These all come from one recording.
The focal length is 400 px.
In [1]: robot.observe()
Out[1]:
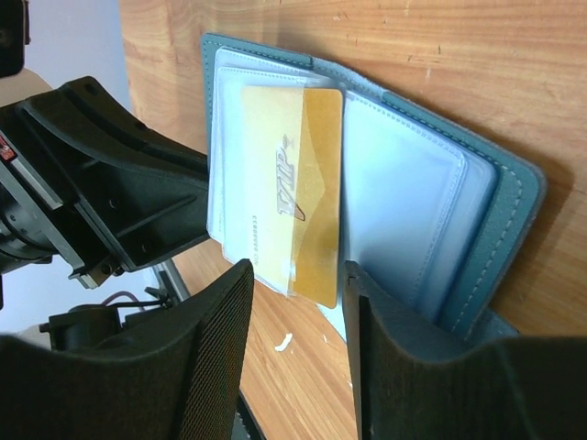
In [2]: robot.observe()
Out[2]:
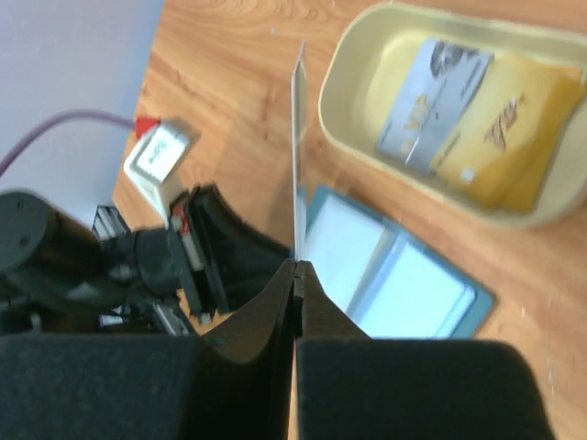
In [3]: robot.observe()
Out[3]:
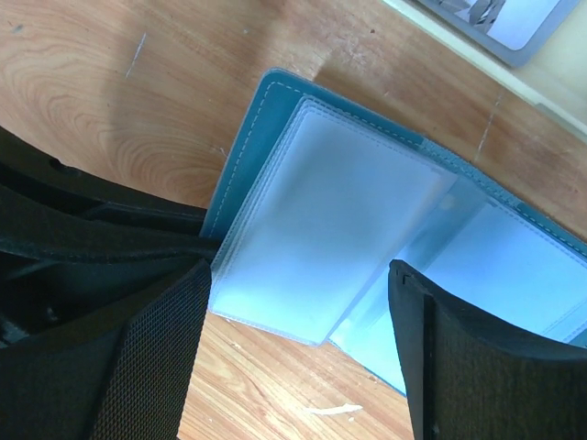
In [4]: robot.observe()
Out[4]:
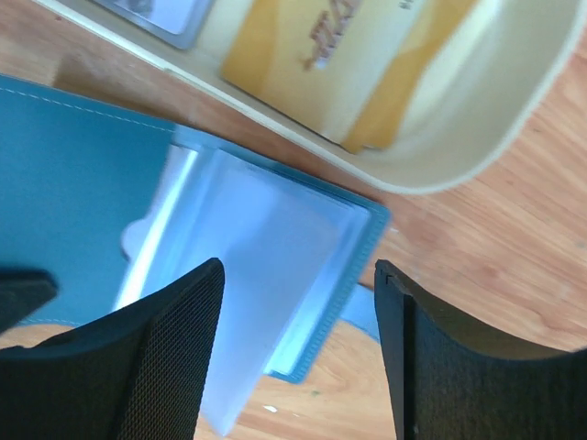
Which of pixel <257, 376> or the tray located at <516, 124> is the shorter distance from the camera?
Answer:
tray located at <516, 124>
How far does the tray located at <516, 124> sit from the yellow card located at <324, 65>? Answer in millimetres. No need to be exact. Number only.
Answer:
72
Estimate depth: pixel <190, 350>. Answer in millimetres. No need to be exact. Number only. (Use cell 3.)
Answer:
125
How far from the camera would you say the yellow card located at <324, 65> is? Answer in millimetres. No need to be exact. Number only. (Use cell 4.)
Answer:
147
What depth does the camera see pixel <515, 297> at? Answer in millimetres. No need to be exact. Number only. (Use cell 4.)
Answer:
214
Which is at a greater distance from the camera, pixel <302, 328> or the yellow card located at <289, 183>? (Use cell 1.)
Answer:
pixel <302, 328>
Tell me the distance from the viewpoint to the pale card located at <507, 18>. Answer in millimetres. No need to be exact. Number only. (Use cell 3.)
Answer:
112
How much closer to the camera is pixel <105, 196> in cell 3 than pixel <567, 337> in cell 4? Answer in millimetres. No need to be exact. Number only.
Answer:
97
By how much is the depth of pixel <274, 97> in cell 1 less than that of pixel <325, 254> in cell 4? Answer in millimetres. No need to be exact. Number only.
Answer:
29
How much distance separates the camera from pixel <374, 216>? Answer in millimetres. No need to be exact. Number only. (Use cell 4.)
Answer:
178
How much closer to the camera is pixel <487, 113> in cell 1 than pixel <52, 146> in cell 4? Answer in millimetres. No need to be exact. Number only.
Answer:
37
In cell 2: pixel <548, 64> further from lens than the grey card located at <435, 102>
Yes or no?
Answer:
No
